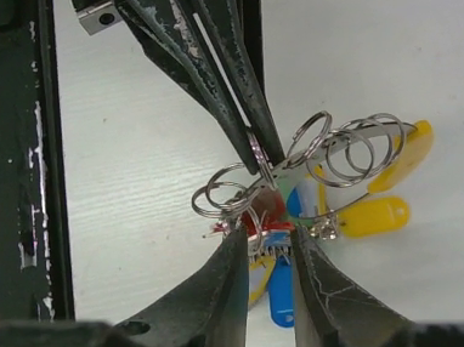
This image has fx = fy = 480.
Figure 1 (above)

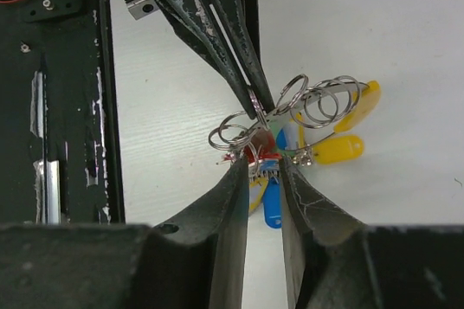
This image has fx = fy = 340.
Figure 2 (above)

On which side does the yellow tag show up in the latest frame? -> right
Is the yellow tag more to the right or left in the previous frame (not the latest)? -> right
